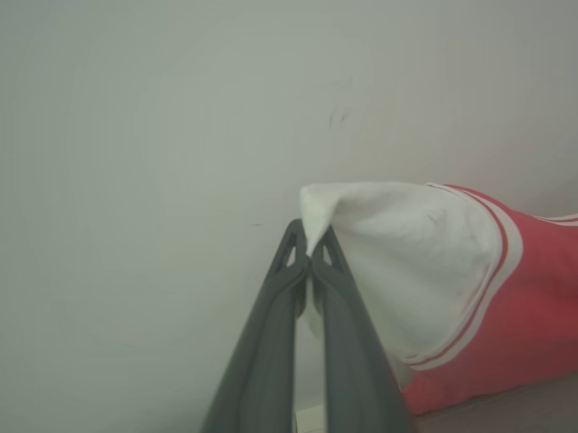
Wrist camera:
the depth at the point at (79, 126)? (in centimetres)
28.7 centimetres.
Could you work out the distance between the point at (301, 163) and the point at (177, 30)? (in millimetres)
154 millimetres.
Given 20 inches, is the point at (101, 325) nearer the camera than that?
Yep.
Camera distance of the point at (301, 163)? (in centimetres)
29.0 centimetres.
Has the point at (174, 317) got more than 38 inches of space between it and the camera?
Nope.
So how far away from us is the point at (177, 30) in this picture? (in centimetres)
24.6 centimetres.
